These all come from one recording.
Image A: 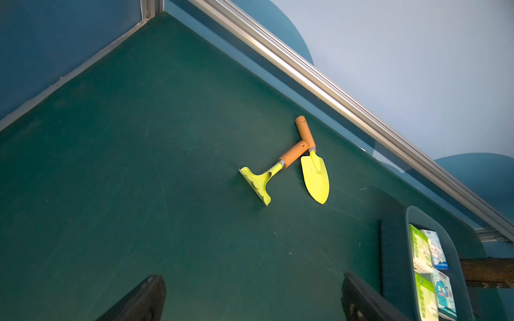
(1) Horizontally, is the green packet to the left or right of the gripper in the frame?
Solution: right
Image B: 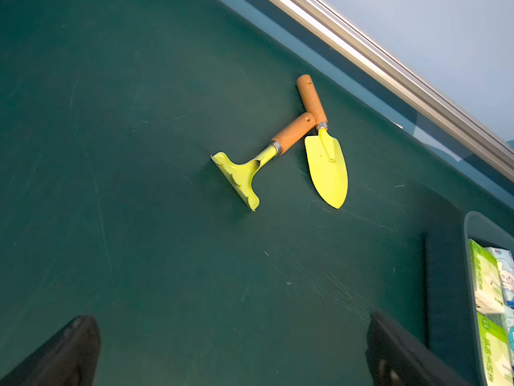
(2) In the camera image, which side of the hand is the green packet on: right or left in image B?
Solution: right
